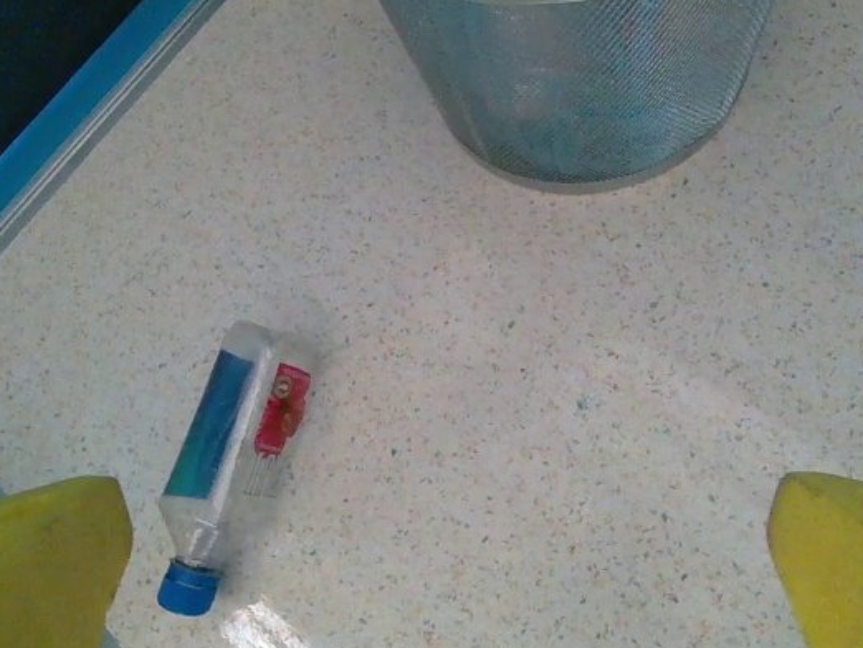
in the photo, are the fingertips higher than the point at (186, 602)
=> Yes.
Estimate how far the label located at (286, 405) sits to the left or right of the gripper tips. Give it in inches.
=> Left by 3.6 in.
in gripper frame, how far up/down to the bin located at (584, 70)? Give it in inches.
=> Up by 0.9 in.
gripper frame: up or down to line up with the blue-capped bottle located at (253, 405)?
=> Down.
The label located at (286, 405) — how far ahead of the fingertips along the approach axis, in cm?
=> ~23.5 cm.
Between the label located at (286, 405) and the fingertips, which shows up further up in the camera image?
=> The label located at (286, 405).
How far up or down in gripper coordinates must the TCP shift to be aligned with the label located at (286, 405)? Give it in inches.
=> Down by 6.6 in.
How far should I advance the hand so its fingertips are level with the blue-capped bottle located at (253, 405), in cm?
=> ~22.6 cm.
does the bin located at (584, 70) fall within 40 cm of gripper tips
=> Yes.
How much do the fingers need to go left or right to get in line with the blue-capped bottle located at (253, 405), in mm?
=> Left by 107 mm.
